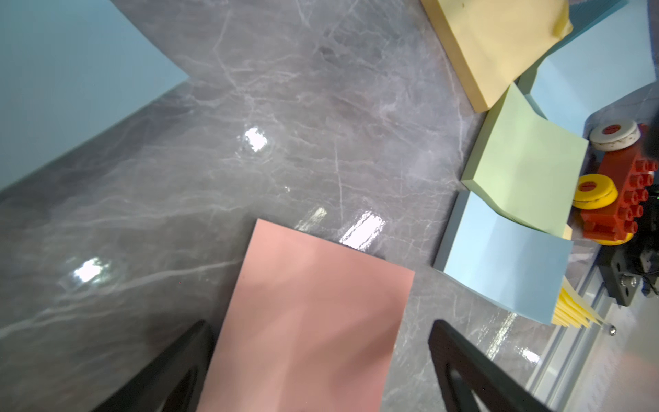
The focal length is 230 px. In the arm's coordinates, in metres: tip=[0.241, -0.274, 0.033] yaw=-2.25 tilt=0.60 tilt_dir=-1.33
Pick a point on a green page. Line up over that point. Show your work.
Green page: at (525, 162)
Going straight down, the gripper lands at: (320, 329)
Error right in the image ≈ 0.159 m
Error up in the image ≈ 0.077 m
Image right, in the arm's axes = (cos(yaw), sin(yaw)) = (cos(-2.25), sin(-2.25)) = (-0.628, -0.778)
Image up, in the arm's axes = (-sin(yaw), cos(yaw)) = (0.778, -0.628)
Move = error right * image right + error up * image up = 0.159 * (-0.628, -0.778) + 0.077 * (0.778, -0.628) = (-0.040, -0.172) m
Goal = tip + move = (0.241, -0.274) + (-0.040, -0.172) = (0.201, -0.446) m
Length of the move = sqrt((-0.040)^2 + (-0.172)^2) = 0.177 m
Lined up to begin with (within 0.02 m)? 0.177 >= 0.02, so no
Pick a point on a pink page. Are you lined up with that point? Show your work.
Pink page: at (303, 354)
Going straight down, the gripper lands at: (320, 329)
Error right in the image ≈ -0.007 m
Error up in the image ≈ -0.008 m
Image right, in the arm's axes = (cos(yaw), sin(yaw)) = (cos(-2.25), sin(-2.25)) = (-0.628, -0.778)
Image up, in the arm's axes = (-sin(yaw), cos(yaw)) = (0.778, -0.628)
Move = error right * image right + error up * image up = -0.007 * (-0.628, -0.778) + (-0.008) * (0.778, -0.628) = (-0.002, 0.010) m
Goal = tip + move = (0.241, -0.274) + (-0.002, 0.010) = (0.239, -0.264) m
Length of the move = sqrt((-0.002)^2 + 0.010^2) = 0.010 m
Lined up (within 0.02 m)? 0.010 < 0.02, so yes
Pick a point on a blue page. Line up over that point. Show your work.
Blue page: at (509, 261)
Going straight down, the gripper lands at: (320, 329)
Error right in the image ≈ 0.137 m
Error up in the image ≈ 0.014 m
Image right, in the arm's axes = (cos(yaw), sin(yaw)) = (cos(-2.25), sin(-2.25)) = (-0.628, -0.778)
Image up, in the arm's axes = (-sin(yaw), cos(yaw)) = (0.778, -0.628)
Move = error right * image right + error up * image up = 0.137 * (-0.628, -0.778) + 0.014 * (0.778, -0.628) = (-0.075, -0.115) m
Goal = tip + move = (0.241, -0.274) + (-0.075, -0.115) = (0.166, -0.389) m
Length of the move = sqrt((-0.075)^2 + (-0.115)^2) = 0.137 m
Lined up to begin with (within 0.02 m)? 0.137 >= 0.02, so no
